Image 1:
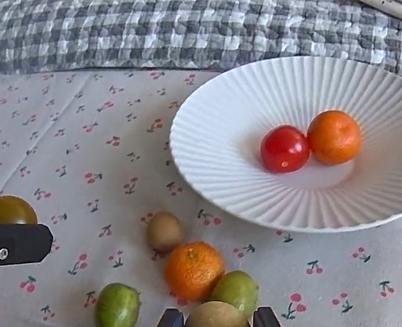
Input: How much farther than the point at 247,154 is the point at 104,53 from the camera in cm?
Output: About 16.3 cm
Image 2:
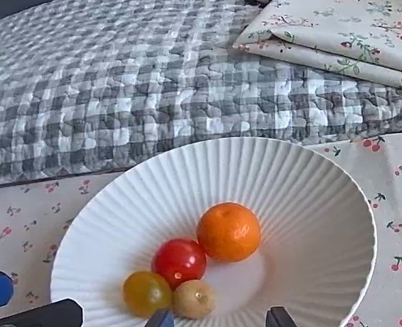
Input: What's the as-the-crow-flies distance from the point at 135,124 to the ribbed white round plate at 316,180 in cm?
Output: About 19.4 cm
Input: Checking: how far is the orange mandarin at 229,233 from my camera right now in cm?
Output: About 29.1 cm
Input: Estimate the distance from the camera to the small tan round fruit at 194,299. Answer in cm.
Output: About 26.7 cm
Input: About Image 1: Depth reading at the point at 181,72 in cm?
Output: About 49.1 cm
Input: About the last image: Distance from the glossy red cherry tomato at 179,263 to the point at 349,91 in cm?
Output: About 22.2 cm
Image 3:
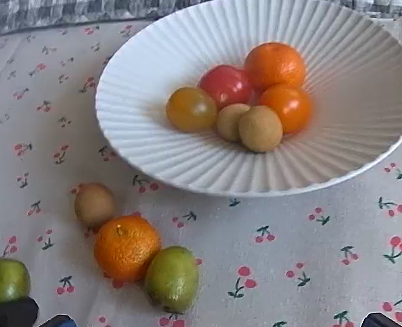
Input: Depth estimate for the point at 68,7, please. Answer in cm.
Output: About 44.7 cm
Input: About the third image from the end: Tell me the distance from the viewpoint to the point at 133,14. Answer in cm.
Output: About 52.5 cm
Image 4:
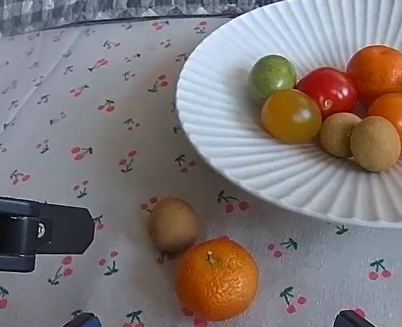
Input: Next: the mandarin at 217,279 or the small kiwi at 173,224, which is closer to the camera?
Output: The mandarin
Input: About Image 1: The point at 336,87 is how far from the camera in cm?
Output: About 39.3 cm
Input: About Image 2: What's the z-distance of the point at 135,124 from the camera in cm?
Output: About 43.3 cm
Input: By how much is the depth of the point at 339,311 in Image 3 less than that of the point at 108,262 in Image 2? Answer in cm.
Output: 10.1 cm
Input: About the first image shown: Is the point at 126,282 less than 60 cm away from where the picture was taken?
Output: Yes
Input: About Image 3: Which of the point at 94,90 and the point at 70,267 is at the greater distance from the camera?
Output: The point at 94,90
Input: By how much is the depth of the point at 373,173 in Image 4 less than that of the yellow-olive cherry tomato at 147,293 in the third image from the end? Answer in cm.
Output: 5.0 cm
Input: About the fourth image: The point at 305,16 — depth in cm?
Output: About 31.2 cm
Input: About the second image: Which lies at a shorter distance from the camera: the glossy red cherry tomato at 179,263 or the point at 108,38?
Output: The glossy red cherry tomato at 179,263
